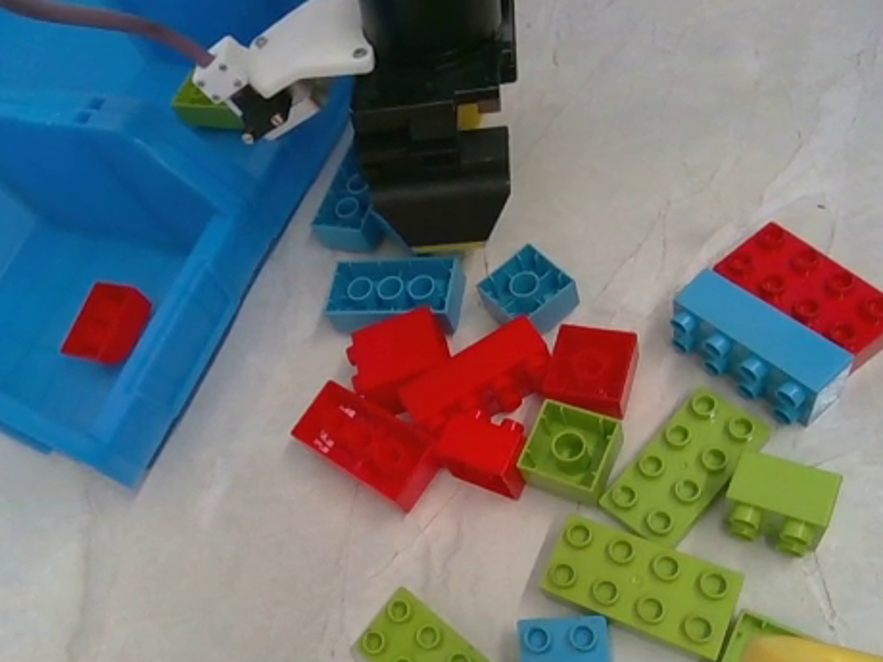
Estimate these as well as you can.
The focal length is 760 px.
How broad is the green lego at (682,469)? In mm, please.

Maybe 31 mm.

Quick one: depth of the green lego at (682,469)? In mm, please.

The green lego at (682,469) sits about 289 mm away.

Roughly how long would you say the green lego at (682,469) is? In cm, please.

Around 6.3 cm long.

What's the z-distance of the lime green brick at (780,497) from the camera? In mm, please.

252 mm, roughly.

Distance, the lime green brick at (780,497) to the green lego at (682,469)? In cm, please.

It's about 4.1 cm.

